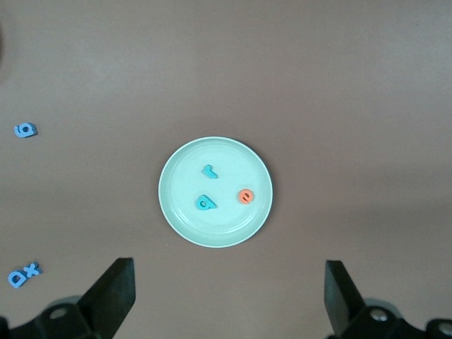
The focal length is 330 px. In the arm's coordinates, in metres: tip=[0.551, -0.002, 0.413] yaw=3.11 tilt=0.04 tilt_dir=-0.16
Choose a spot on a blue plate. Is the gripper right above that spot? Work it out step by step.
Blue plate: pixel (215, 183)
Spot straight below the gripper: (254, 158)
Offset right in the image ≈ -0.070 m
Offset up in the image ≈ -0.047 m
Image right, in the arm's axes = (cos(yaw), sin(yaw)) = (cos(3.11), sin(3.11)) = (-1.000, 0.032)
Image up, in the arm's axes = (-sin(yaw), cos(yaw)) = (-0.032, -1.000)
Move = offset right × image right + offset up × image up = -0.070 × (-1.000, 0.032) + (-0.047) × (-0.032, -1.000) = (0.072, 0.045) m
Goal = tip + move = (0.551, -0.002) + (0.072, 0.045) = (0.623, 0.043) m
Length of the move = √(0.072² + 0.045²) = 0.085 m
Lined up (within 0.02 m)? 0.085 ≥ 0.02, so no
